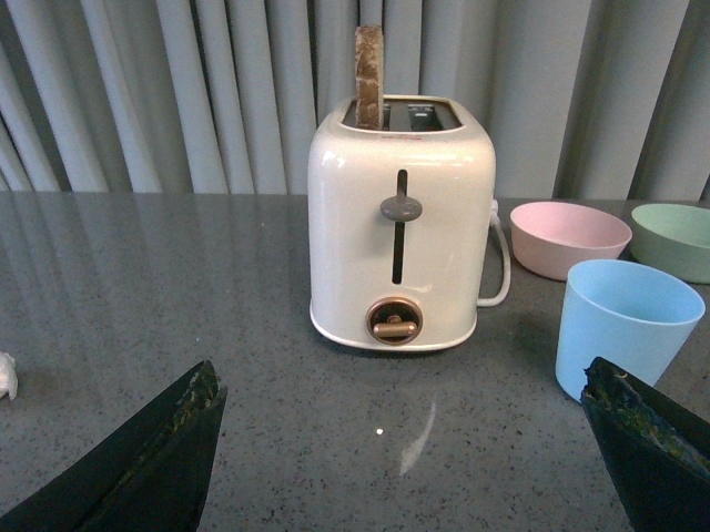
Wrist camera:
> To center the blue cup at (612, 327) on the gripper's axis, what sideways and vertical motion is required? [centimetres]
13.8 right, 8.3 down
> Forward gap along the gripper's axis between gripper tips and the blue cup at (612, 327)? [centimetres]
12.4
